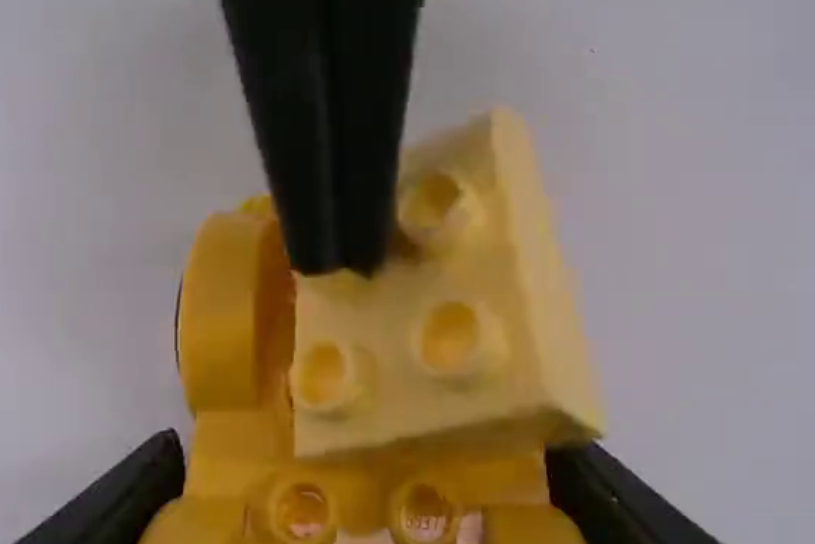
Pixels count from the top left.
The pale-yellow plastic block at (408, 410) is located 1.4 in from the end effector's fingertips.
